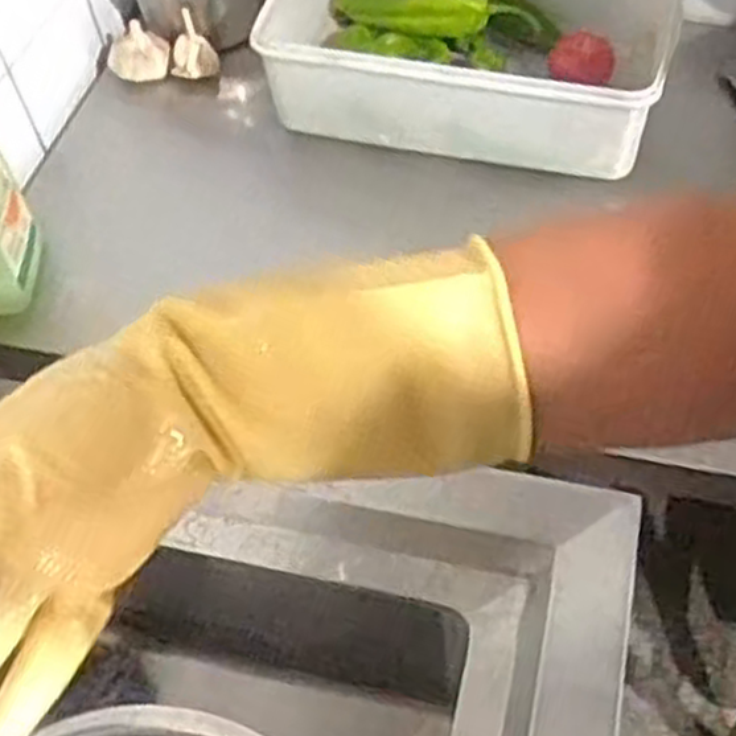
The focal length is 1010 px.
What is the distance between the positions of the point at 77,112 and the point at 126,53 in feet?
0.23

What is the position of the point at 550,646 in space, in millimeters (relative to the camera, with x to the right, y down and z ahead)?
(117, 178, 658)

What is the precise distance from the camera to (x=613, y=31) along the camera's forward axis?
0.83 metres

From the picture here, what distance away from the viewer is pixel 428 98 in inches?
30.35

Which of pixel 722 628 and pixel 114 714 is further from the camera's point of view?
pixel 722 628

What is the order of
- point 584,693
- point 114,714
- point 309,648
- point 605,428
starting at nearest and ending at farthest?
point 605,428, point 584,693, point 114,714, point 309,648

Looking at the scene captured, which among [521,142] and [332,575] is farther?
[521,142]

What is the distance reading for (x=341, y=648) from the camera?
0.80m

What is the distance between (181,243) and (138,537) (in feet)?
1.65

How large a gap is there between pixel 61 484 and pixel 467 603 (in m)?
0.40

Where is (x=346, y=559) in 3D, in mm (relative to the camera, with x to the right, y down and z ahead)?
(-14, 127, 688)

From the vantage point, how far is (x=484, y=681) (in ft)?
2.17

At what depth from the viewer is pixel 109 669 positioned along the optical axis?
2.667 ft

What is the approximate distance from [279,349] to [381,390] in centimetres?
3.9

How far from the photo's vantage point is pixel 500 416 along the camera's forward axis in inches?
14.14

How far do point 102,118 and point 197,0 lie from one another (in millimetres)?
137

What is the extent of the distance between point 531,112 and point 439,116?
7.4 centimetres

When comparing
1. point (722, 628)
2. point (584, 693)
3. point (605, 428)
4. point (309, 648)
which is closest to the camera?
point (605, 428)

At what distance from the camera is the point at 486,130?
786 mm

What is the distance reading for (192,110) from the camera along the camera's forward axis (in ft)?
2.99

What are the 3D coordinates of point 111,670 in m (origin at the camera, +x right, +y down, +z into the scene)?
(-0.198, 0.233, 0.813)

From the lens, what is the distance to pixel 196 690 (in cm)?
83.1

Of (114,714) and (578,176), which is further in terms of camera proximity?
(578,176)
